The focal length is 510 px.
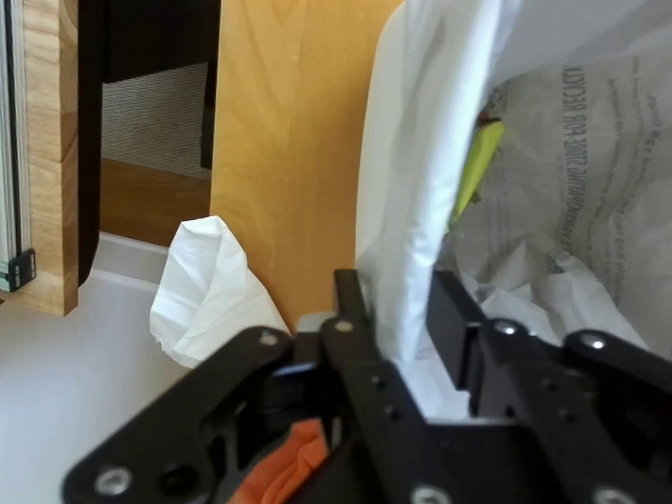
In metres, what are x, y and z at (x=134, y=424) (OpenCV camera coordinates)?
(-0.036, 0.031, 0.090)

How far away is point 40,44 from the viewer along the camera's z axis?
44.2cm

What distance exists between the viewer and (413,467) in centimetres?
7.5

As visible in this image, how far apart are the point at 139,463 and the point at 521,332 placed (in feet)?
0.302

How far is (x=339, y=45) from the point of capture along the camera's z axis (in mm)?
393

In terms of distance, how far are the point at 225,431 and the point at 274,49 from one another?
1.181 ft

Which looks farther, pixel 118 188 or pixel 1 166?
pixel 118 188

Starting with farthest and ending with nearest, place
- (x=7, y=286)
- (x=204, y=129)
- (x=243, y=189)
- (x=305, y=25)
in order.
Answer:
1. (x=204, y=129)
2. (x=7, y=286)
3. (x=243, y=189)
4. (x=305, y=25)

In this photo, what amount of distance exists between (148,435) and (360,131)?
0.357m

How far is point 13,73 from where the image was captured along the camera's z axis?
0.445 metres

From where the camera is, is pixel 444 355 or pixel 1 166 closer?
pixel 444 355

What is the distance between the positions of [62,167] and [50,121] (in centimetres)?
4.6

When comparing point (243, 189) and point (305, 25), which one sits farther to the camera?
point (243, 189)

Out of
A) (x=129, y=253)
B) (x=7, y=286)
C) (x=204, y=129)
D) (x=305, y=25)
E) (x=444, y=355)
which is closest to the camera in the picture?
(x=444, y=355)

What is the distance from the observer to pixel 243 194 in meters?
0.454

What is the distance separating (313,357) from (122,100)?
1.237 metres

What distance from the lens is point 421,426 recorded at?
87 millimetres

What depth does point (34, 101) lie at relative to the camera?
462 mm

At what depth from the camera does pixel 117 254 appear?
4.162 ft

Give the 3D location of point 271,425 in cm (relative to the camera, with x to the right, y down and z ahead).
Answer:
(-1.5, 4.0, 11.9)

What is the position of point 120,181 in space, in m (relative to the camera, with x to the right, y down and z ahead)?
(-0.558, -0.182, 1.291)

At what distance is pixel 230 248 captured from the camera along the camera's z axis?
45.5 centimetres

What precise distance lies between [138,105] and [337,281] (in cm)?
118.6
